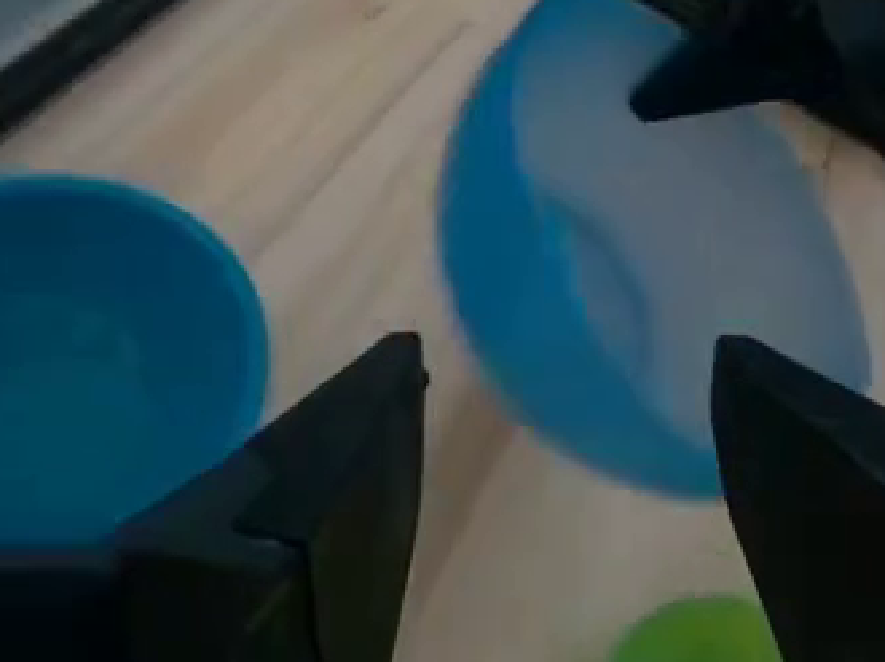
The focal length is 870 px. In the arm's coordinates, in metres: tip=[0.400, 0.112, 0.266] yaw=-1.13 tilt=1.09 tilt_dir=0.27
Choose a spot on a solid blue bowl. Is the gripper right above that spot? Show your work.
Solid blue bowl: at (6, 357)
Where the gripper would land: below the picture
Gap right in the picture ≈ -0.135 m
Gap up in the picture ≈ 0.120 m
Picture right, in the arm's axes = (cos(yaw), sin(yaw)) = (cos(-1.13), sin(-1.13)) = (0.427, -0.904)
Picture up, in the arm's axes = (-sin(yaw), cos(yaw)) = (0.904, 0.427)
Move = gap right * picture right + gap up * picture up = -0.135 * (0.427, -0.904) + 0.120 * (0.904, 0.427) = (0.051, 0.173) m
New position = tip + move = (0.400, 0.112) + (0.051, 0.173) = (0.451, 0.285) m
Distance to move = sqrt(0.051^2 + 0.173^2) = 0.180 m
Lined up (within 0.02 m)? 0.180 >= 0.02, so no
